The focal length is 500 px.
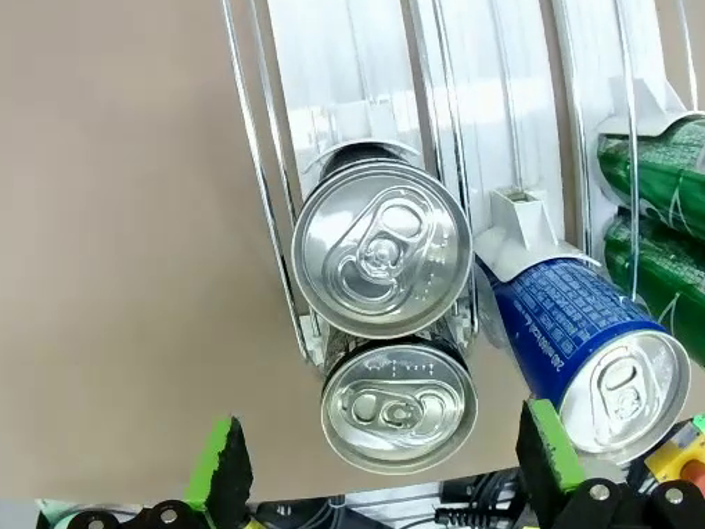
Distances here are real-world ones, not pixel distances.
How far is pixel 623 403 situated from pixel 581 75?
0.182 m

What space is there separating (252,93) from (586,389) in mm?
210

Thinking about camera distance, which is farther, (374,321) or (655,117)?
(655,117)

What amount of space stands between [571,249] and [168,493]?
319 mm

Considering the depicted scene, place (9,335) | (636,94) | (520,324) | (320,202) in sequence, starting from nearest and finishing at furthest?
1. (320,202)
2. (520,324)
3. (636,94)
4. (9,335)

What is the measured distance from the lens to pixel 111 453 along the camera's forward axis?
318mm

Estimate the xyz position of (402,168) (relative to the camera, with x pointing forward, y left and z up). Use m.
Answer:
(0.140, -0.014, 0.028)

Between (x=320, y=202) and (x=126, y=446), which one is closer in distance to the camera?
(x=320, y=202)

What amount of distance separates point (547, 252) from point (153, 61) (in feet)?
0.729

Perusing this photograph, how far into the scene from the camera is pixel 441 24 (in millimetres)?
233

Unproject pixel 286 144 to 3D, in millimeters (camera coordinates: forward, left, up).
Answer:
(258, 35, 64)

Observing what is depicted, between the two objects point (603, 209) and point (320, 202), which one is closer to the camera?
point (320, 202)

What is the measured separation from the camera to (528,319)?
0.178 meters

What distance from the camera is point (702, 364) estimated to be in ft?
0.561

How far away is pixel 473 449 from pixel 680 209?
21.2 cm

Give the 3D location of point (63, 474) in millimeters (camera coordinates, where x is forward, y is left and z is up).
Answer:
(326, 231, -162)

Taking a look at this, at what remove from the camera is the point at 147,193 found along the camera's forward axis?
10.40 inches

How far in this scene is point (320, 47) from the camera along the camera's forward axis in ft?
0.780

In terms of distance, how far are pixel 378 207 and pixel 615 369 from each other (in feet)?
0.292

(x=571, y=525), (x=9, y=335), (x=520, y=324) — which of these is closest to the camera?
(x=571, y=525)

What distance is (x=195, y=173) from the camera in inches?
10.29

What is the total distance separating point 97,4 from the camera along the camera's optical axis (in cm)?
23.0

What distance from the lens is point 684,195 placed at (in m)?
0.168
